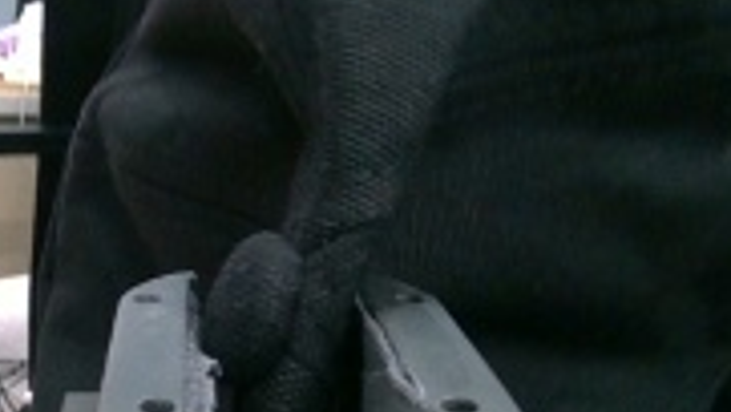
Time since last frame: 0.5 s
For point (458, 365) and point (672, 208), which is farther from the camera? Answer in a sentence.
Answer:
I'd go with point (672, 208).
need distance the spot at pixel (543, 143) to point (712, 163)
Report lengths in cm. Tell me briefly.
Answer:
About 3.3 centimeters, straight-line.
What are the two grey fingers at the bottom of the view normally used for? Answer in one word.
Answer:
Gripping
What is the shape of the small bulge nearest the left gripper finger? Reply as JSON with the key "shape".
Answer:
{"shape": "oval"}
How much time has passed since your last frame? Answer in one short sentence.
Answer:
0.5 s has passed since the last frame.
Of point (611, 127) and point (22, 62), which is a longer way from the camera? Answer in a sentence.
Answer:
My answer is point (22, 62).
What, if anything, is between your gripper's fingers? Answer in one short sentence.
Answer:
Bunched dark fabric is between the gripper's fingers.
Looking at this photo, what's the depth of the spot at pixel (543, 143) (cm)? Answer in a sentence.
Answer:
Its depth is about 17.1 centimeters.
